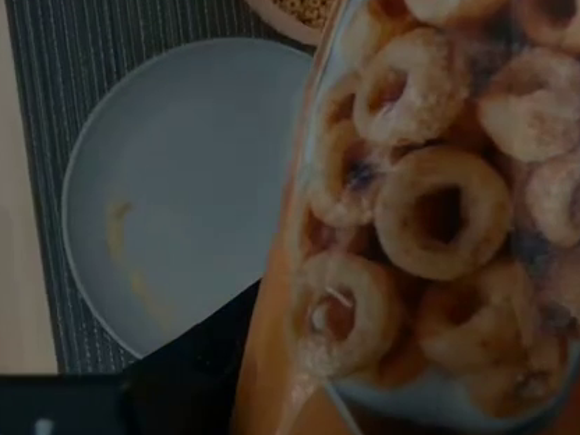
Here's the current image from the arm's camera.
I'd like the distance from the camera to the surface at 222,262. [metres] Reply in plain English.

The z-distance from the camera to the surface at 222,262 is 0.363 m.

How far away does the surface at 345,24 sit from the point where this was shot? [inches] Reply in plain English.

From the viewpoint of this photo, the surface at 345,24 is 2.6 in away.

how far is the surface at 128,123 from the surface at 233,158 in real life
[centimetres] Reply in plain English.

Going straight from the surface at 233,158 to the surface at 128,123 covers 8.0 cm.

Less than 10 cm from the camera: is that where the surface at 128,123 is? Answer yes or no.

no

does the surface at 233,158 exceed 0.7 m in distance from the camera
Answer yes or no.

no

